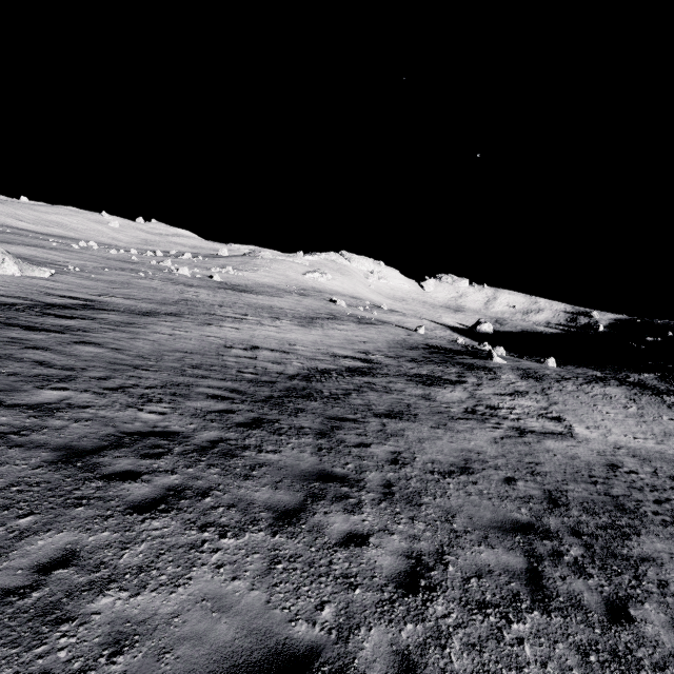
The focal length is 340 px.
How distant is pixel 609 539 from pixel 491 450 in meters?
4.41

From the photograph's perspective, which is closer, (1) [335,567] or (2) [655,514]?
(1) [335,567]

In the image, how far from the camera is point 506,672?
3.83m

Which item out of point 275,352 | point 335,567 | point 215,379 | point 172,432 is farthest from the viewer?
point 275,352

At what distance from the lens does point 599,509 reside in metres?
8.75

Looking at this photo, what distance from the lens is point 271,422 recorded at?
9867 mm

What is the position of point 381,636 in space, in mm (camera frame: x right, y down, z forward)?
(522, 3495, 3932)

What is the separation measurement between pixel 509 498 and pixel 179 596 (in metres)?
7.52

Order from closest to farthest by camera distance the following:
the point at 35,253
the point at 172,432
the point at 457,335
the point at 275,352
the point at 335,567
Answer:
the point at 335,567 < the point at 172,432 < the point at 275,352 < the point at 35,253 < the point at 457,335

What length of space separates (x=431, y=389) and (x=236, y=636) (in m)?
17.1

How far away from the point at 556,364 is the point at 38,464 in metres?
47.7

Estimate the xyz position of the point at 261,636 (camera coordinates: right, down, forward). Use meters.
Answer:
(-0.81, 3.22, 3.62)

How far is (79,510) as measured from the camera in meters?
4.85

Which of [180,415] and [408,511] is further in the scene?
[180,415]

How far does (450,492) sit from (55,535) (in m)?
7.33

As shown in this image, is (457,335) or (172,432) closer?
(172,432)

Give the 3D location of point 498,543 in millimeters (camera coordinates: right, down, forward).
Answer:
(3015, 3859, 6285)

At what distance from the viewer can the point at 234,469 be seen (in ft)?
22.7

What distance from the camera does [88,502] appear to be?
5043mm

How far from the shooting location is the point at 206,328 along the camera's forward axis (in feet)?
74.6

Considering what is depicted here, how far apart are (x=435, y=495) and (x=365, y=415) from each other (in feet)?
16.3

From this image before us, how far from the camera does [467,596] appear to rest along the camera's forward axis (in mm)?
4836

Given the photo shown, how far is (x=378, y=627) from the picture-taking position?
13.3 feet
